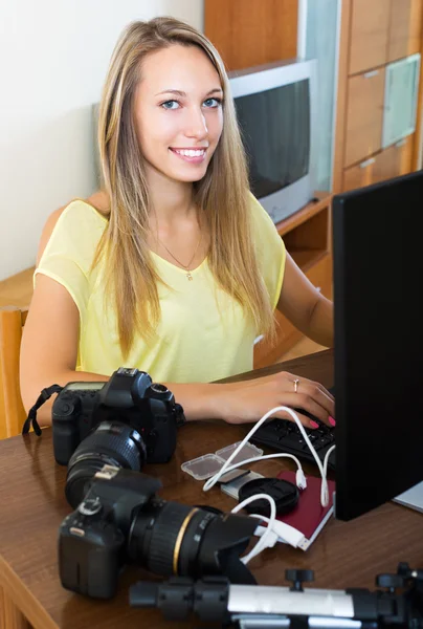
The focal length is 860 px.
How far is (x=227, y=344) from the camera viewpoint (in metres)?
1.67

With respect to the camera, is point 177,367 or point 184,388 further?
point 177,367

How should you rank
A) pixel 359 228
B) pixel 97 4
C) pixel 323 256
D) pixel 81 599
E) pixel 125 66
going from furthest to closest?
pixel 323 256 → pixel 97 4 → pixel 125 66 → pixel 81 599 → pixel 359 228

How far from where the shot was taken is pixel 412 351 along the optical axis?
0.85 metres

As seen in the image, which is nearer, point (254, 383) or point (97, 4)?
point (254, 383)

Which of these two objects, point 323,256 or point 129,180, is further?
point 323,256

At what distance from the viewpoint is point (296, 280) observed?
1806mm

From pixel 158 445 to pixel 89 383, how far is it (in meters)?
0.13

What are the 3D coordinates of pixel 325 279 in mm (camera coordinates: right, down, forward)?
(502, -155, 3783)

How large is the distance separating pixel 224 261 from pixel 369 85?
8.78 feet

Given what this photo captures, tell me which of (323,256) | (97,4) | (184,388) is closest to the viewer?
(184,388)

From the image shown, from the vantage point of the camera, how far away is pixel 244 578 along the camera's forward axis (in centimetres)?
90

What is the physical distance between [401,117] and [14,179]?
2706 millimetres

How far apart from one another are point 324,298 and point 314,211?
1.91 meters

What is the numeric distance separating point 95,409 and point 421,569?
469mm

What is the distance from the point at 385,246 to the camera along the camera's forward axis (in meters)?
0.78

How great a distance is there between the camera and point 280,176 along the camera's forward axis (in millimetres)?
3357

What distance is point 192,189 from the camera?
1.70 meters

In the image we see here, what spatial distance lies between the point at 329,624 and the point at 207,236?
3.32 ft

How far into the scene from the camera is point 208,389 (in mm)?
1313

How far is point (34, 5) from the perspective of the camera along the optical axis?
249cm

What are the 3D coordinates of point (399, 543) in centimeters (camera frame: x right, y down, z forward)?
(22, 27, 100)

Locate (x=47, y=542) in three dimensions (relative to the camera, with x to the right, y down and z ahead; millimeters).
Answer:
(-192, 266, 1002)
